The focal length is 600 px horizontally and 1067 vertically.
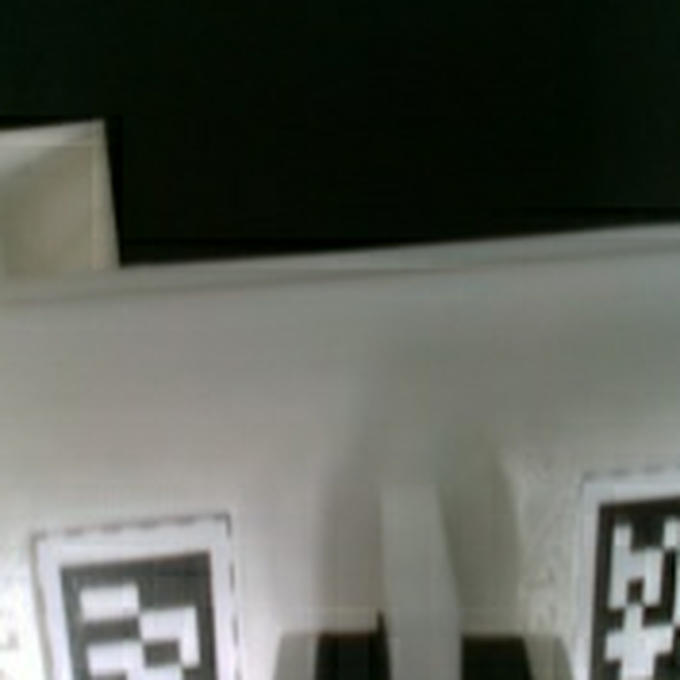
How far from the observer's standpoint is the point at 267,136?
13.2 cm

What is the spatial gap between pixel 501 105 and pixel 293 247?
0.160 ft

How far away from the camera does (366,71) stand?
13.0cm

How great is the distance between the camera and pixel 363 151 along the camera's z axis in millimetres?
132

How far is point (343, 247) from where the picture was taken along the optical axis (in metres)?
0.14

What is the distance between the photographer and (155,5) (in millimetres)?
127

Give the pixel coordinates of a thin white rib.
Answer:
(409, 566)

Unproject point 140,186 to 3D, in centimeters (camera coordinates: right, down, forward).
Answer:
(-4.3, -1.8, 13.3)

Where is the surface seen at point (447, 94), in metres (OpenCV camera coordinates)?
(0.023, -0.030, 0.131)

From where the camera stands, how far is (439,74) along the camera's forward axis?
0.13 metres

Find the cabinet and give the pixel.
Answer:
[363,393]

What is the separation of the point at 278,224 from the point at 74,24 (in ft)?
0.15

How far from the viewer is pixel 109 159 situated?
0.431 feet

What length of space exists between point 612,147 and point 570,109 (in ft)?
0.04

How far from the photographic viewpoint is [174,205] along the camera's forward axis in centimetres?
13.4
